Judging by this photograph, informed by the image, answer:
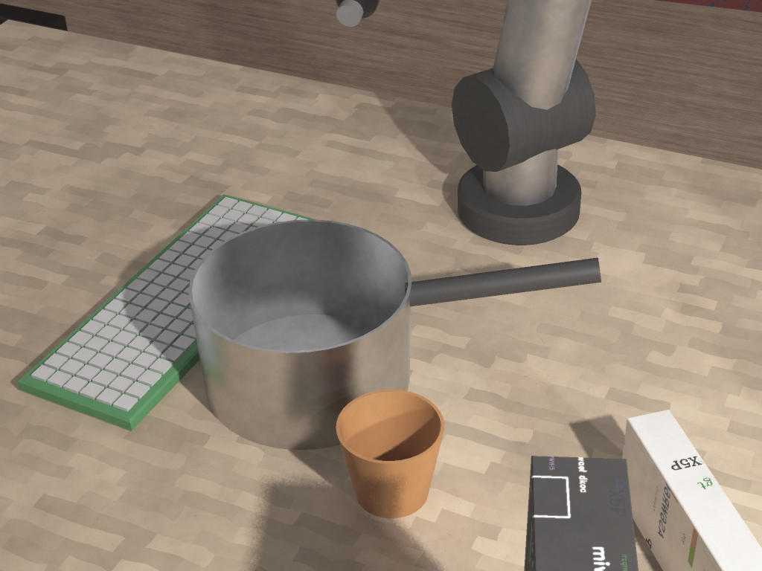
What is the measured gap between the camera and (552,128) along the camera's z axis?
1352mm

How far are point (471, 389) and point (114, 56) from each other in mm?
832

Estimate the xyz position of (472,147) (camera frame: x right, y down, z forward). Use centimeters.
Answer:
(9.7, -14.6, 139.4)

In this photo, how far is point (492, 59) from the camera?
3.37 metres

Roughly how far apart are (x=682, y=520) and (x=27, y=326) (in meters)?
0.69

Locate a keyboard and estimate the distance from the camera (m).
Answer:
[142, 327], 1.290 m

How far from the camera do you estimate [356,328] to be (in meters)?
1.30

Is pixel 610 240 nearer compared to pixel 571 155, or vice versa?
pixel 610 240

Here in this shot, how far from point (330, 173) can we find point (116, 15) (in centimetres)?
227.2

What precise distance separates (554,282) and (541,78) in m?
0.26

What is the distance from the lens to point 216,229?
142.4 cm

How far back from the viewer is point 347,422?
3.617 feet

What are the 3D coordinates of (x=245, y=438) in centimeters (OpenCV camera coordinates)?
(-12.2, 13.8, 118.4)

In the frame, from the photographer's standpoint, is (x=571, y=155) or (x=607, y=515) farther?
(x=571, y=155)

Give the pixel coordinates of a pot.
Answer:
[318, 308]

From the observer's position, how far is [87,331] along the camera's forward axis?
1.29 m

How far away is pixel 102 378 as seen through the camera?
1230 millimetres

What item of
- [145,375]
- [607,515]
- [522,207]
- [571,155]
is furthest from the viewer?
[571,155]

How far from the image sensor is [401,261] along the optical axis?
120.6cm
